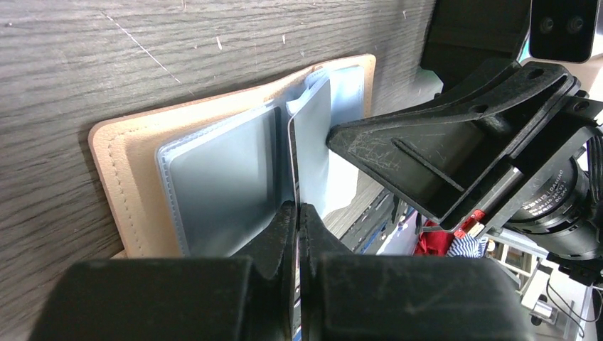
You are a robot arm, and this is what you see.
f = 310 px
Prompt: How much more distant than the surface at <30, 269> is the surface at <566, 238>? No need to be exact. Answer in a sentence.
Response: The surface at <566, 238> sits 12 centimeters further back.

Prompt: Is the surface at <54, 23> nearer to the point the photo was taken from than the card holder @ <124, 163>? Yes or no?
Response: yes

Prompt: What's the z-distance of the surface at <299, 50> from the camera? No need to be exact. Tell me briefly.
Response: Close to 14 centimeters.

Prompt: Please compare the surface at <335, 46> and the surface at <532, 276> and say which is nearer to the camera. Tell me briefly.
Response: The surface at <335, 46>.

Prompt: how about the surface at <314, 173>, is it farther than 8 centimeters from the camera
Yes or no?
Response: yes

